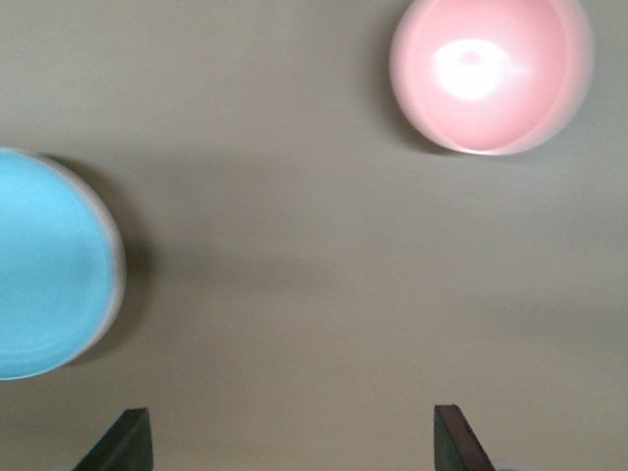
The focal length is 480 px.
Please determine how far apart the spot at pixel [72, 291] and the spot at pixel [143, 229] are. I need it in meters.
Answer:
The spot at pixel [143, 229] lies at a distance from the spot at pixel [72, 291] of about 0.083 meters.
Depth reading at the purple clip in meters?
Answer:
I can't tell, because I don't see any purple clip.
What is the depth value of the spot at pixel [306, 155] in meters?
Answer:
From the viewpoint of this photo, the spot at pixel [306, 155] is 0.422 meters away.
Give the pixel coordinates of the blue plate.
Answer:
[14, 262]
